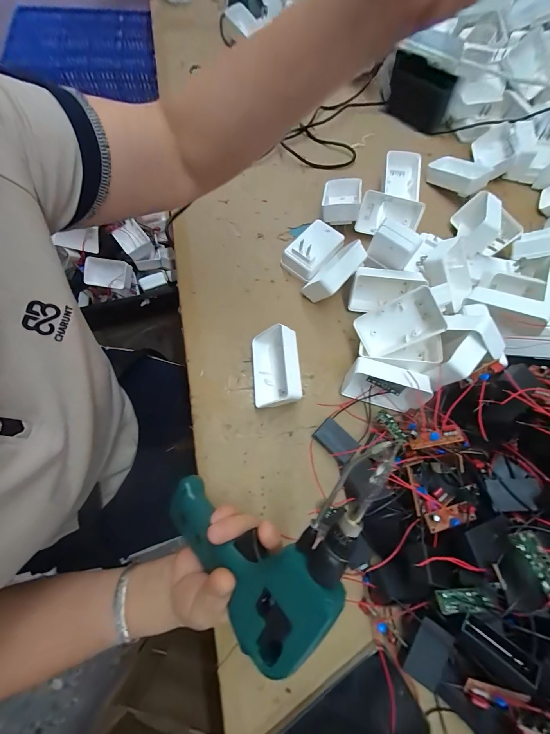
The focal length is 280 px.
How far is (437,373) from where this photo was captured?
0.319 meters

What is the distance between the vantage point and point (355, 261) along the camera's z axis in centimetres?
36.9

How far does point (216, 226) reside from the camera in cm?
43.4

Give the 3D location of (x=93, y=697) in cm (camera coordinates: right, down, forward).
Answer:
(-51.7, 94.0, 81.2)

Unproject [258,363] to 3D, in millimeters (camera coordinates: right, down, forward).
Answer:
(-20, -4, 353)

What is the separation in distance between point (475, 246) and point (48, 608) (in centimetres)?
64.8

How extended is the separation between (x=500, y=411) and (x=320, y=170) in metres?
0.462

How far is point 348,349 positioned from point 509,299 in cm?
20.0

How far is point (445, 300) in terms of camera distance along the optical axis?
361 millimetres

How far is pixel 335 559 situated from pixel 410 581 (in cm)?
13.4

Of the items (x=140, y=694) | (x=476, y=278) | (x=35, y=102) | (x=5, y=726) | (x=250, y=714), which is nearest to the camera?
(x=35, y=102)

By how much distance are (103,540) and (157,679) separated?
1.438 ft

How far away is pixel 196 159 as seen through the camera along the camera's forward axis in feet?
0.896

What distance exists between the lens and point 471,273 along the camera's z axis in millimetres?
419

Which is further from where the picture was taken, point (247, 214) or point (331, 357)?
point (247, 214)

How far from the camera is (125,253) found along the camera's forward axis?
604 mm

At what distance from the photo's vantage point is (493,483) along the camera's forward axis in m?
0.281

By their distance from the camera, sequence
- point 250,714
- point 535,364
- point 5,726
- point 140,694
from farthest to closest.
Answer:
point 5,726
point 140,694
point 535,364
point 250,714

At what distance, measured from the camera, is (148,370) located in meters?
0.561

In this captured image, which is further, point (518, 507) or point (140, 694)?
point (140, 694)

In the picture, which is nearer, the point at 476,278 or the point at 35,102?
the point at 35,102

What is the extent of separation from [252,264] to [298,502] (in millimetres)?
322

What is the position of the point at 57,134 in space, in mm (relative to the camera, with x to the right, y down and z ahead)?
(-149, -159, 195)
